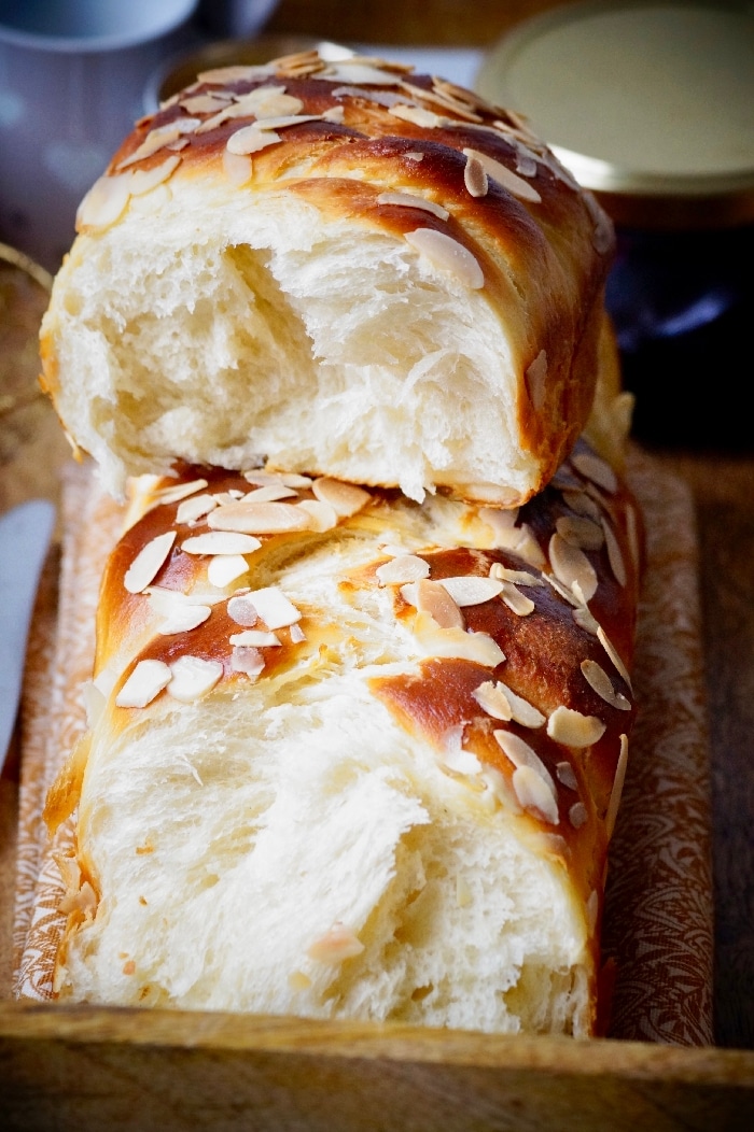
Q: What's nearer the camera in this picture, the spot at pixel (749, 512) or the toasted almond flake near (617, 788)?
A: The toasted almond flake near (617, 788).
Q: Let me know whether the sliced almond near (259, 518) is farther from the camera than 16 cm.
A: Yes.
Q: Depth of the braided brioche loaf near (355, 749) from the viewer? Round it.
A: 33 cm.
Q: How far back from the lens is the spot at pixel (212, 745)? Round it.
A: 34 cm.
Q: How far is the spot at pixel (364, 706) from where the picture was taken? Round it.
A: 34 cm.
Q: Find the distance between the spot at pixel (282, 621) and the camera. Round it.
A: 35 cm.
